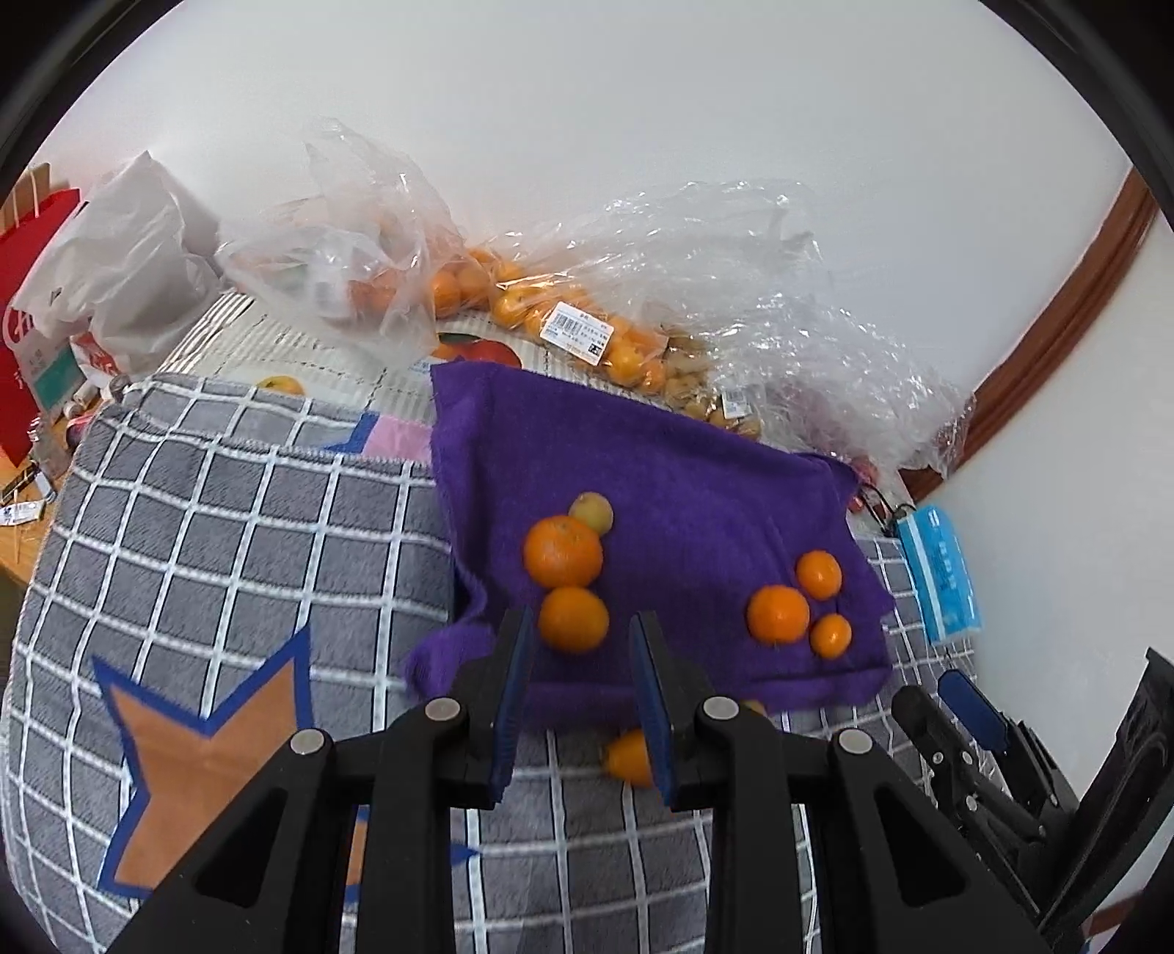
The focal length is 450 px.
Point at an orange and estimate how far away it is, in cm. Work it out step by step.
Pixel: (572, 617)
Opposite edges: (567, 651), (580, 587)
Apparent size = √((580 - 567)² + (651 - 587)²) = 65 px
Actual size ≈ 3.2 cm
Distance = focal length · actual size / apparent size = 450 · 3.2 / 65 = 22.2 cm
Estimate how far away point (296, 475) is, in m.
0.220
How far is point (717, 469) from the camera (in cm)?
36.3
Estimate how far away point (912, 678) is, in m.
0.326
